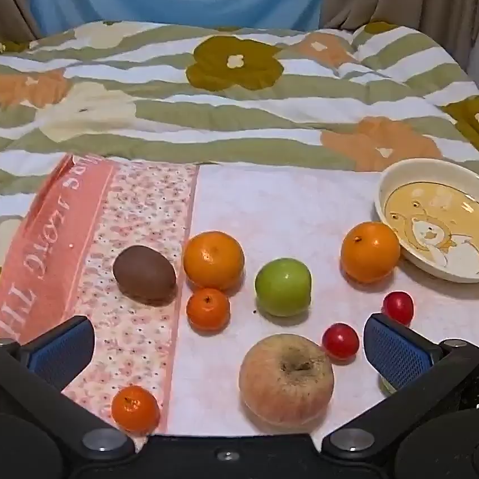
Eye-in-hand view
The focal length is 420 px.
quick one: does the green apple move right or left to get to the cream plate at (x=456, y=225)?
right
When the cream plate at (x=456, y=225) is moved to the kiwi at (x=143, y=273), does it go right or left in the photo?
left
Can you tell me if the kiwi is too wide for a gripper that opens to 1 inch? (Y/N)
Y
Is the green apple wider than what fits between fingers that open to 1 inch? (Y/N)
Y
